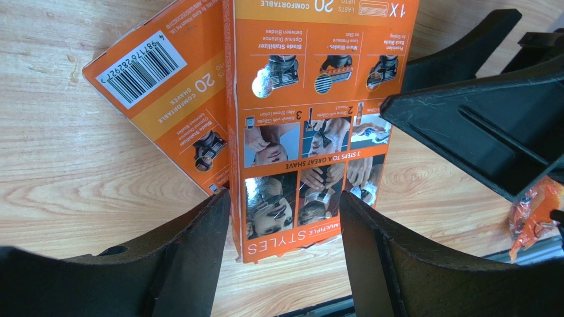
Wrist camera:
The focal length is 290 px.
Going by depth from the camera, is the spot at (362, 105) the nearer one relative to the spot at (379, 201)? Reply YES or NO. YES
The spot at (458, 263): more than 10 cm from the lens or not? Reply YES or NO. NO
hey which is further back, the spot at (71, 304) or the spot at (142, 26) the spot at (142, 26)
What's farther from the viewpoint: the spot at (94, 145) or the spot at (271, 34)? the spot at (94, 145)
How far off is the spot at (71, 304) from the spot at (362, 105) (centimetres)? roughly 14.6 cm
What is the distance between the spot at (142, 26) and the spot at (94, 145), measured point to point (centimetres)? roughly 7.5 cm
